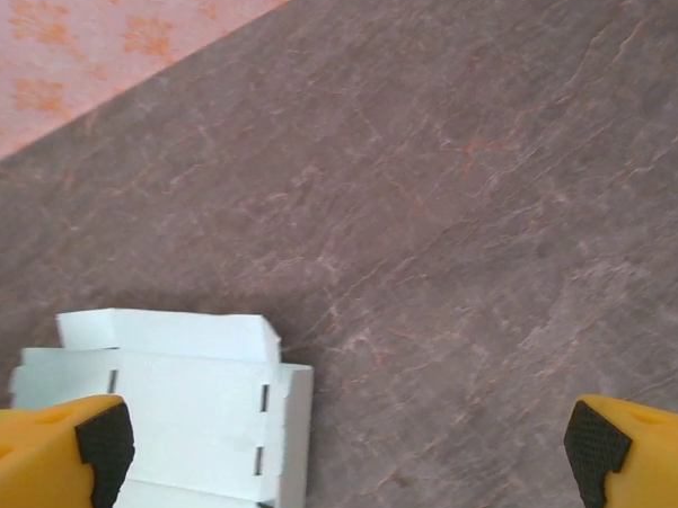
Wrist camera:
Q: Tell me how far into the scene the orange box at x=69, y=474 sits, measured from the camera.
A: Not visible
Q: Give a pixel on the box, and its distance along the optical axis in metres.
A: x=173, y=417, 0.356 m
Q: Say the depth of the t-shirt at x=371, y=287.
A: T-shirt not found
